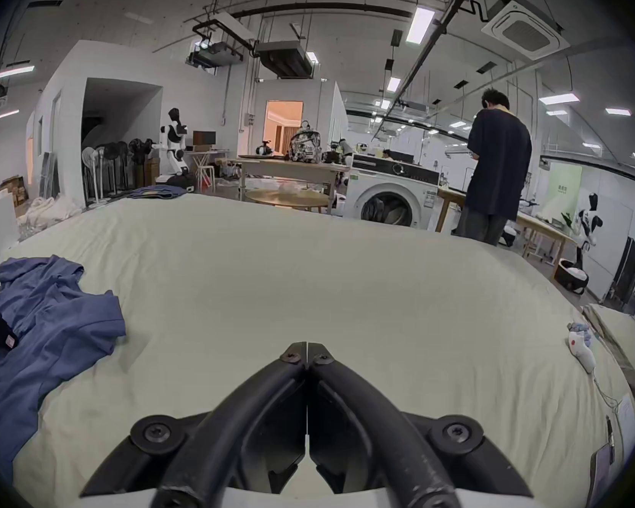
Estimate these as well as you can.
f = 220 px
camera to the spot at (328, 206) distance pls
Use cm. 168.4 cm.
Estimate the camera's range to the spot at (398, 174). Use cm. 123.7 cm.
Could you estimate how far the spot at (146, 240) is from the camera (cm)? 45.7 cm.
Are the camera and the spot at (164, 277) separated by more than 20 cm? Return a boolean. True
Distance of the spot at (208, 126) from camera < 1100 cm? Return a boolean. True
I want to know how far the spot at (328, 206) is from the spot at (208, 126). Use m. 5.235 m.
